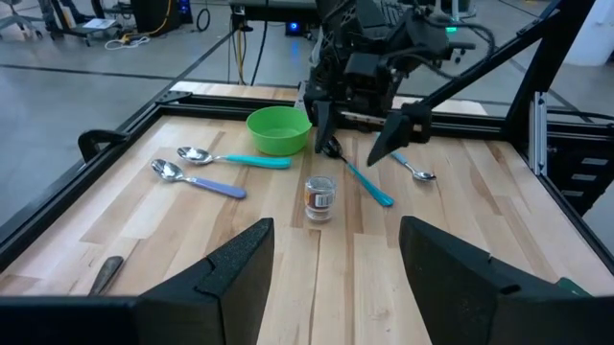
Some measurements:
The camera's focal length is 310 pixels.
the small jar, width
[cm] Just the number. 3.8
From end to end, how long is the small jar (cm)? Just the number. 6.3
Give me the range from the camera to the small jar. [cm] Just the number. 40.3
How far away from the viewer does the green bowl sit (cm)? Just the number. 60.3
